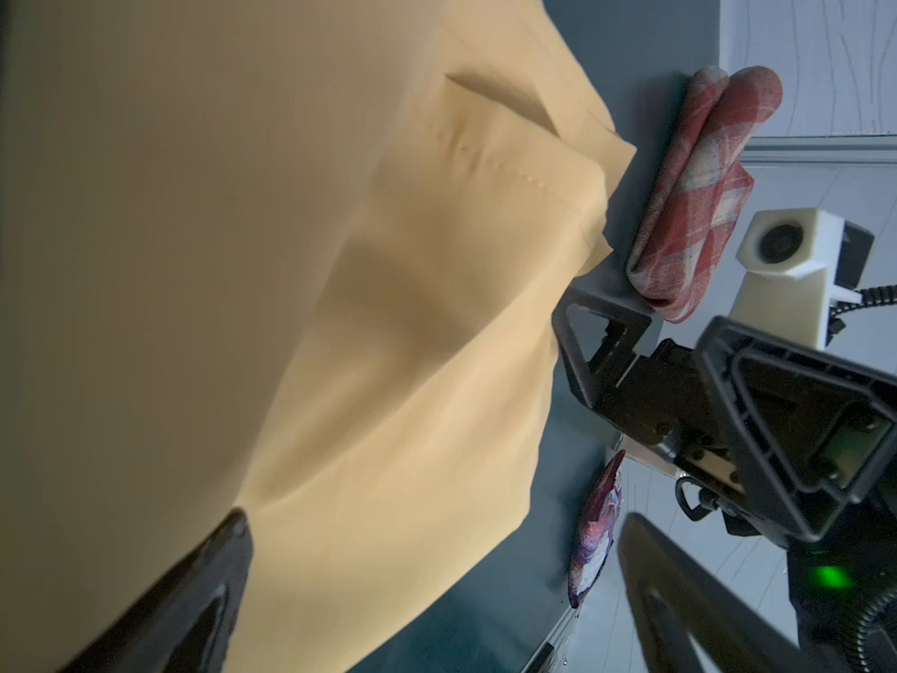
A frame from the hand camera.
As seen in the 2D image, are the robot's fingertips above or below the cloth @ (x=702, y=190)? below
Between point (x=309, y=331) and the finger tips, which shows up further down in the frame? the finger tips
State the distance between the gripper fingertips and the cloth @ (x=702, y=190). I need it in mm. about 381 mm
